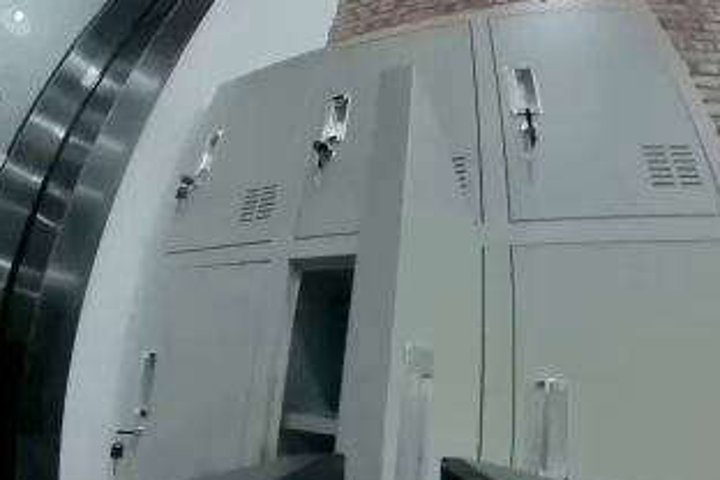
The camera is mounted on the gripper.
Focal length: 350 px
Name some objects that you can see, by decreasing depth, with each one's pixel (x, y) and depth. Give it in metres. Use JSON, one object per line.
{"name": "grey metal locker", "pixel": [241, 167], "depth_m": 0.565}
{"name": "grey metal locker", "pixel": [338, 130], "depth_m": 0.521}

